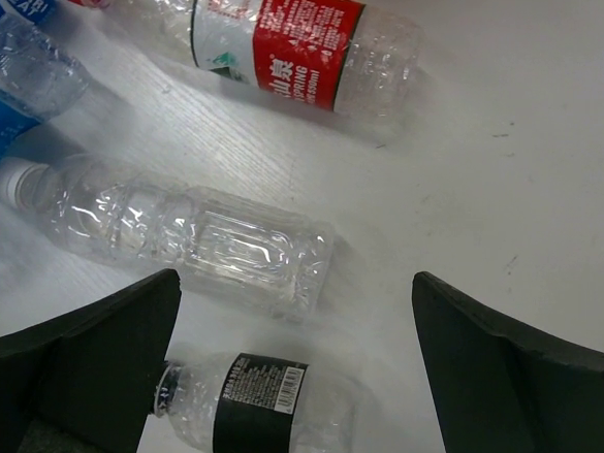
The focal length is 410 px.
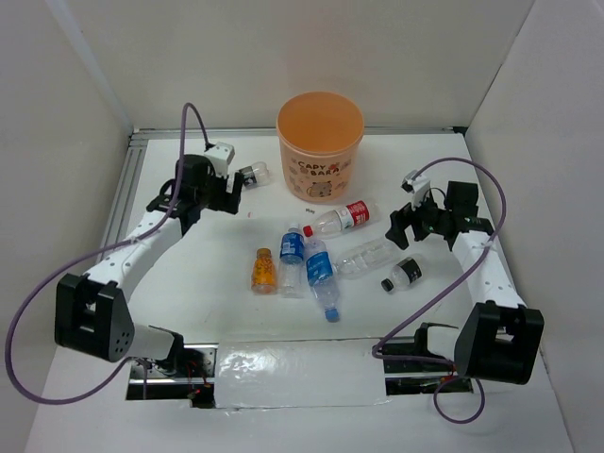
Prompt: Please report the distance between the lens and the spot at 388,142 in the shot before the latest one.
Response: 10.7 in

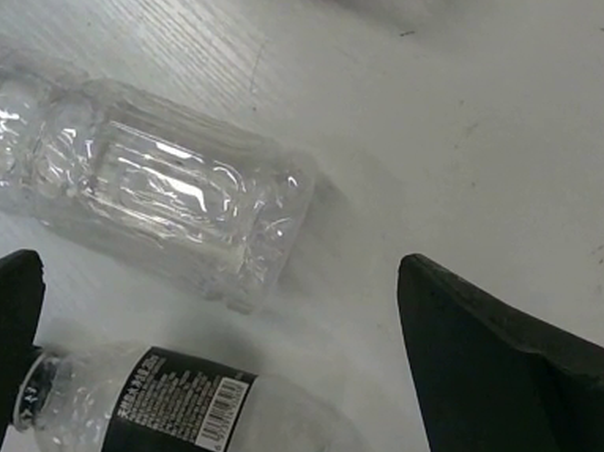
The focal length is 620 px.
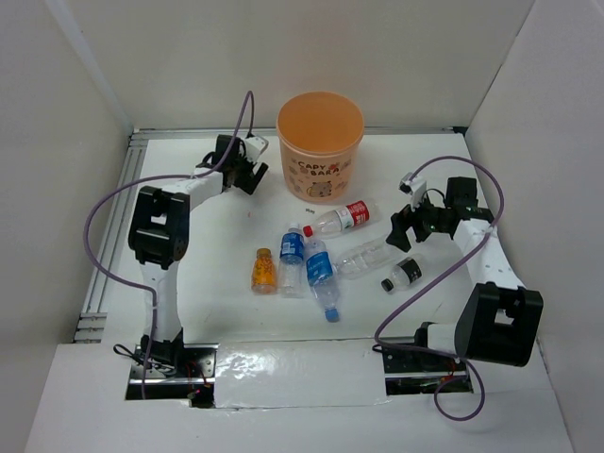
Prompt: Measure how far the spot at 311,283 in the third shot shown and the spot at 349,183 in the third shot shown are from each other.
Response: 1.8 in

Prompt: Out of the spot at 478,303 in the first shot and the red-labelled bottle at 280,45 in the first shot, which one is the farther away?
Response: the red-labelled bottle at 280,45 in the first shot

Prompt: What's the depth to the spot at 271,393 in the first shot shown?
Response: 8.6 in

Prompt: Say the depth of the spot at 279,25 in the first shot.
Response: 8.6 in

